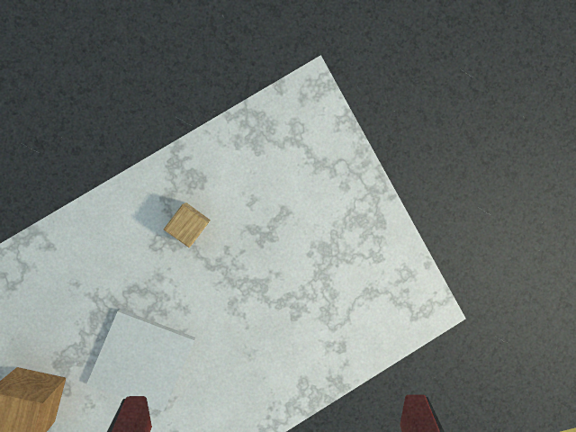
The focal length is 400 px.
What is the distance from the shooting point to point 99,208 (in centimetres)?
41.3

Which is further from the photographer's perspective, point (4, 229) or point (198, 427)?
point (198, 427)

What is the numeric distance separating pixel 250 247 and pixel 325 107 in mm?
171

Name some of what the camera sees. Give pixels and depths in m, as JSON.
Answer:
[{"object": "block", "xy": [186, 224], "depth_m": 0.392}, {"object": "cube", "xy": [29, 400], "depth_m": 0.374}, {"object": "tile", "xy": [140, 359], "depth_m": 0.423}]

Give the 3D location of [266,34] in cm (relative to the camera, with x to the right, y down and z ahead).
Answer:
(-2.2, -18.9, 41.4)

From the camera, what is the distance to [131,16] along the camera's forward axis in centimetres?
40.0

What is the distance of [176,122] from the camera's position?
0.413 meters

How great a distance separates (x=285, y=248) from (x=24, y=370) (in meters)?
0.301

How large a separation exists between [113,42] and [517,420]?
627 mm

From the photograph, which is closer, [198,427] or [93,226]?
[93,226]

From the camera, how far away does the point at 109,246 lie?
1.368ft

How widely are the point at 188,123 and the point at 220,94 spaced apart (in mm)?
45

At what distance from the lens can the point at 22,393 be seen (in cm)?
38.1

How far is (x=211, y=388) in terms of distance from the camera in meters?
0.442

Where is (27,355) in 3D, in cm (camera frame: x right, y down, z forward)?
(-27.4, 14.7, 41.9)

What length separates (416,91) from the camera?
43.5 cm

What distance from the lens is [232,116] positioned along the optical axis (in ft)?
1.370
